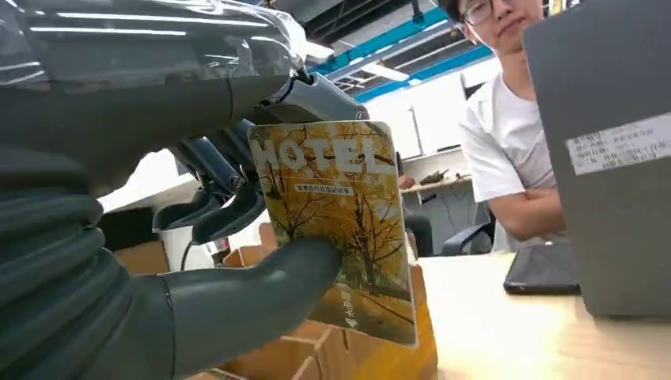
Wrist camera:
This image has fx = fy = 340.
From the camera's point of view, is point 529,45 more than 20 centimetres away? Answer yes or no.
yes
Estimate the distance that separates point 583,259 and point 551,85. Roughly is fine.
Roughly 14 centimetres in a straight line.
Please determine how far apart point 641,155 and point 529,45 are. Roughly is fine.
About 11 centimetres apart.
